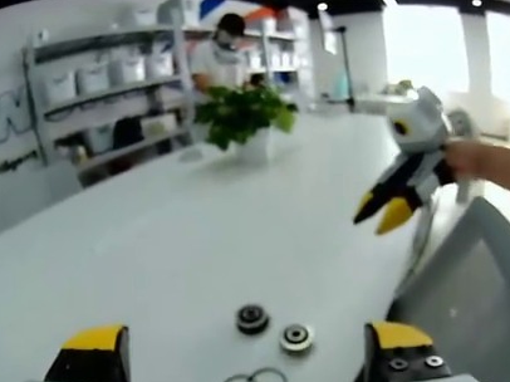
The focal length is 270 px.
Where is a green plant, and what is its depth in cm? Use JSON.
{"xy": [236, 113], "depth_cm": 86.6}
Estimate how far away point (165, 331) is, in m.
0.338
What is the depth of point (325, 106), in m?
1.987
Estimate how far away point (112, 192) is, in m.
0.936
